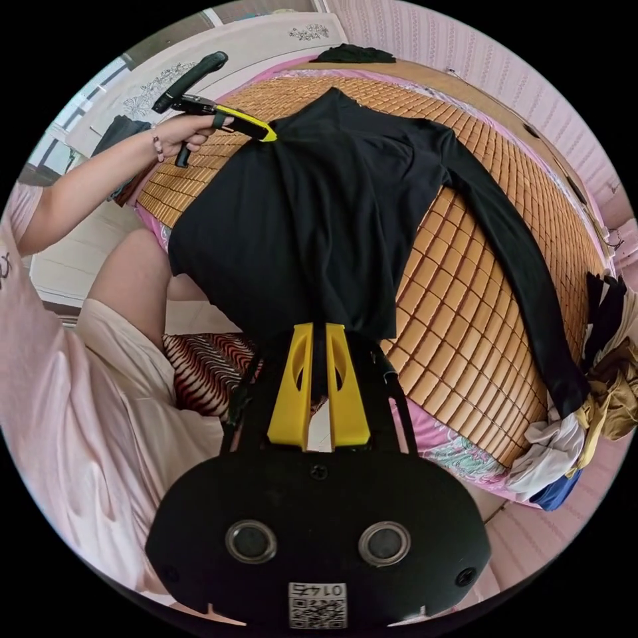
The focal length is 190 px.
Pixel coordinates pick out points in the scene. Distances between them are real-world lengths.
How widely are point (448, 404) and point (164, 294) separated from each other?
55.4cm

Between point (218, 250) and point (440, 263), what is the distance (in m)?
0.318

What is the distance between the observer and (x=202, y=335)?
349 mm

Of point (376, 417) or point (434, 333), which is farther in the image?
point (434, 333)

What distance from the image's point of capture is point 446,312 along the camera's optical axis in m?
0.197

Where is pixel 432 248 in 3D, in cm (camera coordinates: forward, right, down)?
(20.7, 14.8, -10.2)

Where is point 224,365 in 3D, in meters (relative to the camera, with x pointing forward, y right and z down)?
(0.311, -0.175, 0.071)

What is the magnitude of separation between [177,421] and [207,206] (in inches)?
13.46

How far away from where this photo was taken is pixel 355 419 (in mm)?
64

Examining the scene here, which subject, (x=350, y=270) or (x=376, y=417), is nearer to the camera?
(x=376, y=417)

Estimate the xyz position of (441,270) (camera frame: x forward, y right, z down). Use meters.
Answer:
(0.203, 0.155, -0.072)

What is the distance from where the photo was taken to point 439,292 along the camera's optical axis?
0.659ft

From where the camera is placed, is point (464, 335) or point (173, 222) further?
point (173, 222)

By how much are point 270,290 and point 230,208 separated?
0.537 feet

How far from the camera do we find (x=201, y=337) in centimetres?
33.4

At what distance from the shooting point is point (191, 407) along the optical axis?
0.236 meters

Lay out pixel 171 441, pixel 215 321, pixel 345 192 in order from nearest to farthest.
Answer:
pixel 171 441
pixel 345 192
pixel 215 321

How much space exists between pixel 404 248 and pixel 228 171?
33.9 centimetres

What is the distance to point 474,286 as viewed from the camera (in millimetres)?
193

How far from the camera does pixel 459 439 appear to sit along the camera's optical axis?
7.21 inches

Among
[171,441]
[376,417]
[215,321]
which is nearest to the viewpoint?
[376,417]

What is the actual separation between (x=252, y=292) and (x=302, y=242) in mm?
94

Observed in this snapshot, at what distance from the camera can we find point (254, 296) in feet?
0.803
